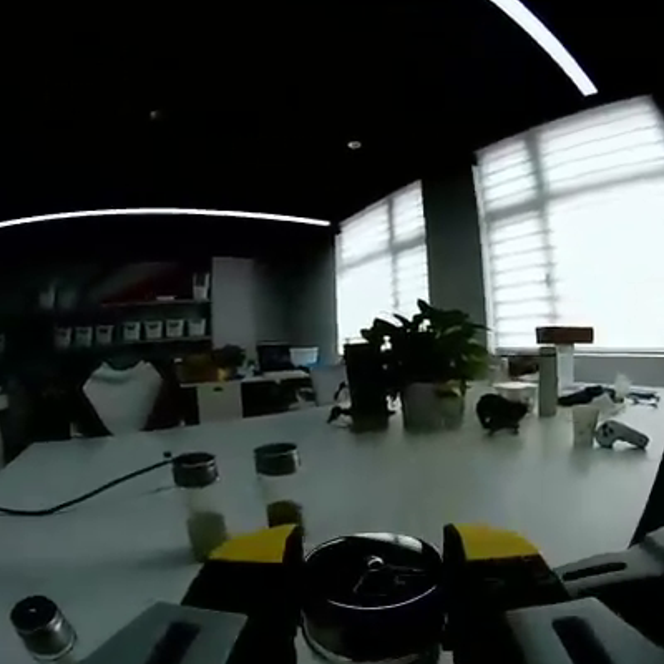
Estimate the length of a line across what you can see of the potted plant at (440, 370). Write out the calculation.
Real span ≈ 32.3 cm
Endpoints: (415, 314), (461, 417)
Span in the image = √((461 − 415)² + (417 − 314)²) = 113 px
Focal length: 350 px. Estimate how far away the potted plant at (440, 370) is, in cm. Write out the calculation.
Distance = focal length × real span / span in the image = 350 × 32.3 / 113 = 100.0 cm
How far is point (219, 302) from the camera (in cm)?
472.7
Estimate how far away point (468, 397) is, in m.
1.478
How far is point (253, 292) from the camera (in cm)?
502.6
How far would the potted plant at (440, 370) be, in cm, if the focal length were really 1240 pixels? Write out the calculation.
Distance = focal length × real span / span in the image = 1240 × 32.3 / 113 = 354.4 cm
